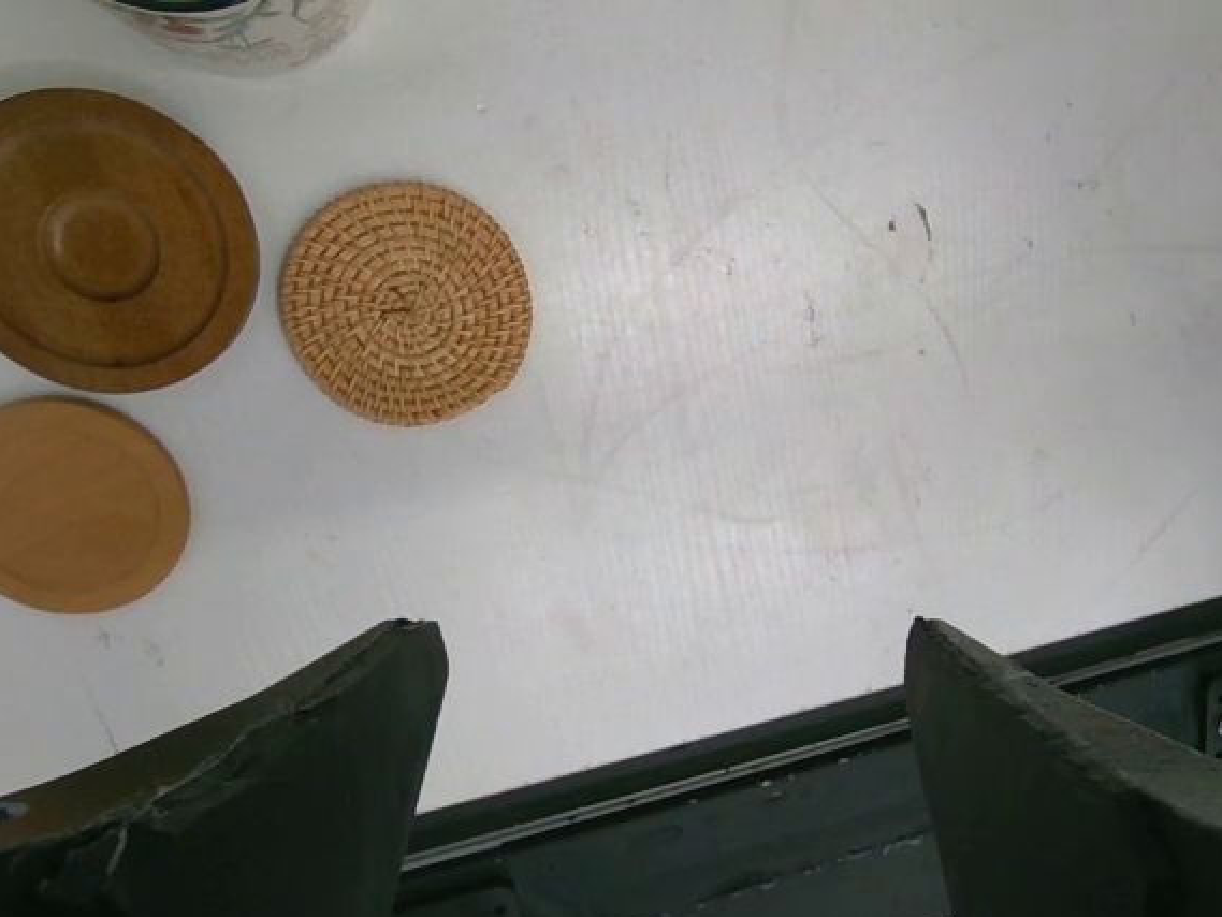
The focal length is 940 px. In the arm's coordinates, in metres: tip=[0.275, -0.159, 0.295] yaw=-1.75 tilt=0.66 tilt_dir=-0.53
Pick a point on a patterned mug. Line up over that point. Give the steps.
Patterned mug: at (282, 41)
Going straight down, the gripper lands at: (517, 407)
Gap right in the picture ≈ -0.077 m
Gap up in the picture ≈ 0.132 m
Picture right, in the arm's axes = (cos(yaw), sin(yaw)) = (cos(-1.75), sin(-1.75)) = (-0.178, -0.984)
Picture up, in the arm's axes = (-sin(yaw), cos(yaw)) = (0.984, -0.178)
Move = gap right × picture right + gap up × picture up = -0.077 × (-0.178, -0.984) + 0.132 × (0.984, -0.178) = (0.144, 0.052) m
New position = tip + move = (0.275, -0.159) + (0.144, 0.052) = (0.419, -0.107) m
Distance to move = √(0.144² + 0.052²) = 0.153 m
Lined up before the move (within 0.02 m)? 0.153 ≥ 0.02, so no
